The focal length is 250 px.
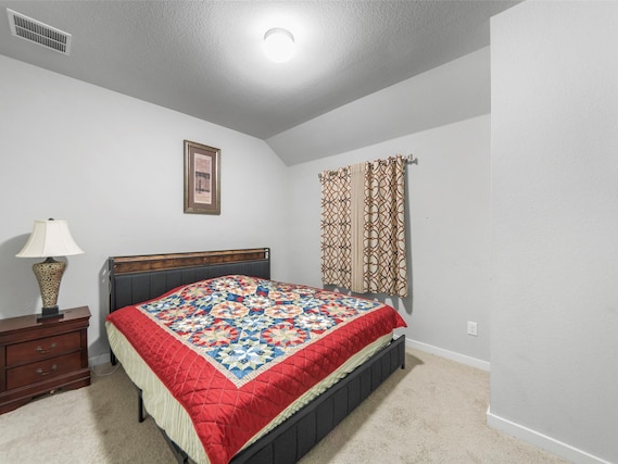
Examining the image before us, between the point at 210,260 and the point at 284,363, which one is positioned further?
the point at 210,260

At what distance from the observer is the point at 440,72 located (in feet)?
7.39

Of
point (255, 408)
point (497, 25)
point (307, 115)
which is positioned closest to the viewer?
point (255, 408)

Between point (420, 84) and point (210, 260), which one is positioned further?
point (210, 260)

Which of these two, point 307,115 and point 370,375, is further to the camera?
point 307,115

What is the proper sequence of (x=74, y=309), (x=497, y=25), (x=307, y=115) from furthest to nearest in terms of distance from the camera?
(x=307, y=115) > (x=74, y=309) > (x=497, y=25)

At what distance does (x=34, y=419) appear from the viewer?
65.6 inches

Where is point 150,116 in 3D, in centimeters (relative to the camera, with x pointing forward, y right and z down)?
(275, -177, -127)

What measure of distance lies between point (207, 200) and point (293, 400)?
2.60 meters

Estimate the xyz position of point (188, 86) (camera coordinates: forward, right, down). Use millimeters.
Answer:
(2419, -1178, -1412)

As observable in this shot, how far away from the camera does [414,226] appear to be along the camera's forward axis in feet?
9.52

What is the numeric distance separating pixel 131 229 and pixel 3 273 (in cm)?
95

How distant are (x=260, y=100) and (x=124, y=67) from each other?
1.21 meters

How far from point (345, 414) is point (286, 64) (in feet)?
8.81

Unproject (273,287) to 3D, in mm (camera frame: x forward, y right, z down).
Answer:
(2803, -407, 619)

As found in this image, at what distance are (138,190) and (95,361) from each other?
1736 millimetres

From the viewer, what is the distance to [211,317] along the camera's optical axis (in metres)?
1.99

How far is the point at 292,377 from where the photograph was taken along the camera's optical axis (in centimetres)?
134

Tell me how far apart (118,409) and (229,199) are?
2.43m

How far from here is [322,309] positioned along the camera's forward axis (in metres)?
2.17

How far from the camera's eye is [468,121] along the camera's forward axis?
99.2 inches

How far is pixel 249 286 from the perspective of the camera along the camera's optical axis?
2626mm

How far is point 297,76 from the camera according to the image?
2278mm
